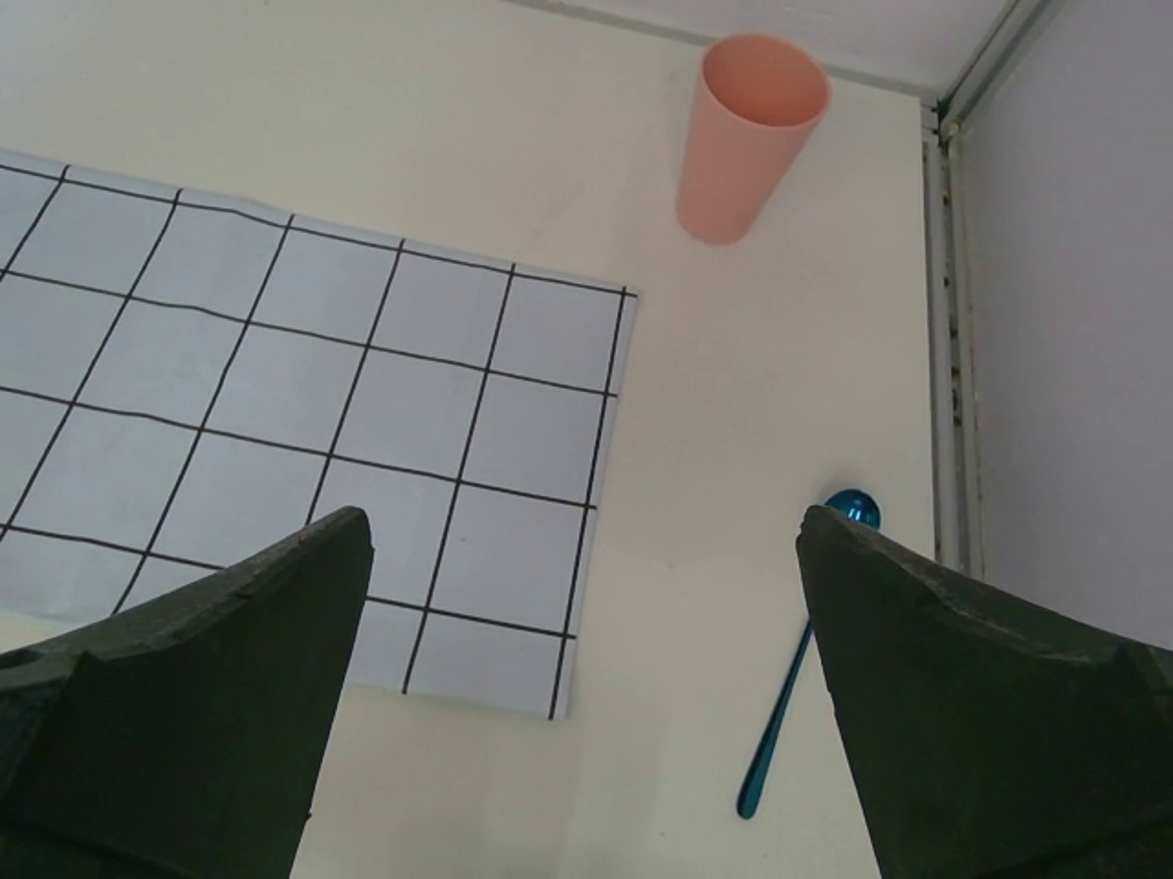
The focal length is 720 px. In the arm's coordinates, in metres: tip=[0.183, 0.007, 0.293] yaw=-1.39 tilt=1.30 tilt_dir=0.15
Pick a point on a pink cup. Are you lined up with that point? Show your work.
Pink cup: pixel (763, 92)
Spot straight below the gripper: (544, 663)
Offset right in the picture ≈ 0.143 m
Offset up in the picture ≈ 0.372 m
Picture right, in the arm's axes = (cos(yaw), sin(yaw)) = (cos(-1.39), sin(-1.39)) = (0.180, -0.984)
Picture up, in the arm's axes = (-sin(yaw), cos(yaw)) = (0.984, 0.180)
Move = offset right × picture right + offset up × picture up = 0.143 × (0.180, -0.984) + 0.372 × (0.984, 0.180) = (0.392, -0.074) m
Goal = tip + move = (0.183, 0.007) + (0.392, -0.074) = (0.575, -0.067) m
Length of the move = √(0.392² + (-0.074)²) = 0.399 m
Lined up (within 0.02 m)? 0.399 ≥ 0.02, so no
